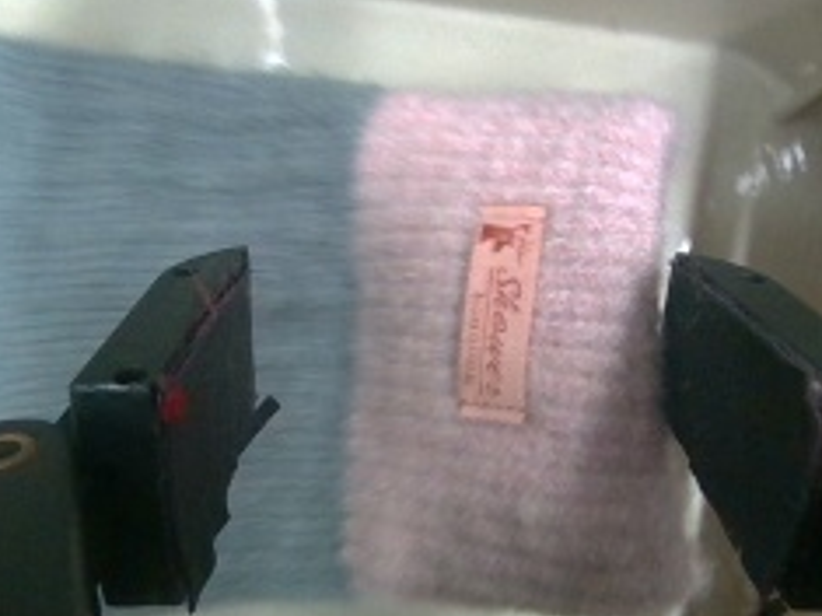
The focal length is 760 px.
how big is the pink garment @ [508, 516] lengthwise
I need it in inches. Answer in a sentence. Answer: The overall length of the pink garment @ [508, 516] works out to 3.1 in.
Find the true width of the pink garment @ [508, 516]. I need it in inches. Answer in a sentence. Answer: The width of the pink garment @ [508, 516] is 1.7 in.
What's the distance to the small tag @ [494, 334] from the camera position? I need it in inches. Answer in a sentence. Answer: The camera is separated from the small tag @ [494, 334] by 4.0 in.
